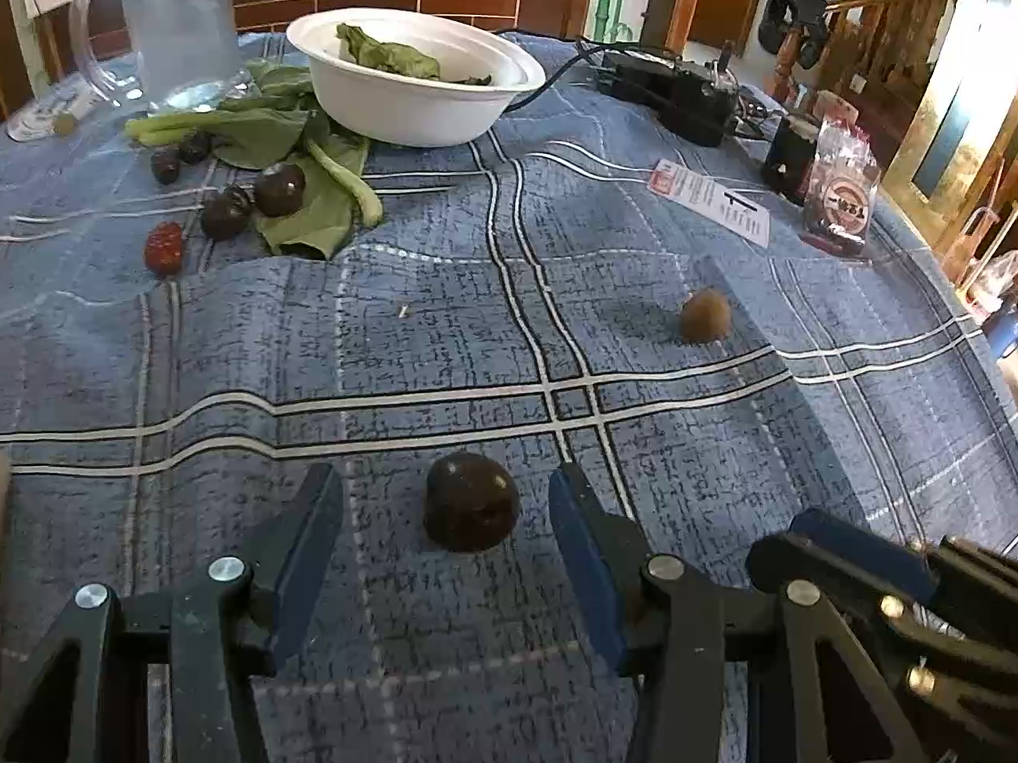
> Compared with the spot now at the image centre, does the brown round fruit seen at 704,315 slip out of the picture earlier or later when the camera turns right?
later
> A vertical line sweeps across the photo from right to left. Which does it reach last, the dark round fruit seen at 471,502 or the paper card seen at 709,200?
the dark round fruit
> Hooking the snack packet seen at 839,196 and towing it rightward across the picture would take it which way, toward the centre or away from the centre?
away from the centre
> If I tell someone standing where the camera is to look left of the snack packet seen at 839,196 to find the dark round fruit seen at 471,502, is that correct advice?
yes
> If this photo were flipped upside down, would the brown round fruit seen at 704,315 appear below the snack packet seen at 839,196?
no
